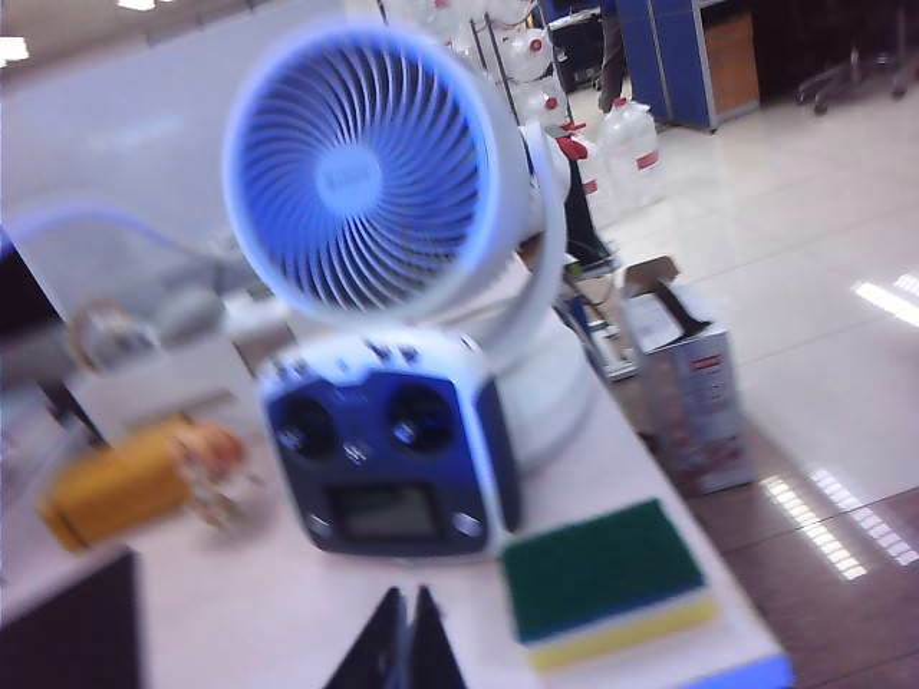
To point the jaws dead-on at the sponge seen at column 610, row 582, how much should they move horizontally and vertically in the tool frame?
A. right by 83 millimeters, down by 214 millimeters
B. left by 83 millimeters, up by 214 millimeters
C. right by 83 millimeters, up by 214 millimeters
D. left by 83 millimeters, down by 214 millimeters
A

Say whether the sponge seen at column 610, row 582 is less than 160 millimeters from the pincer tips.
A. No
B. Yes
A

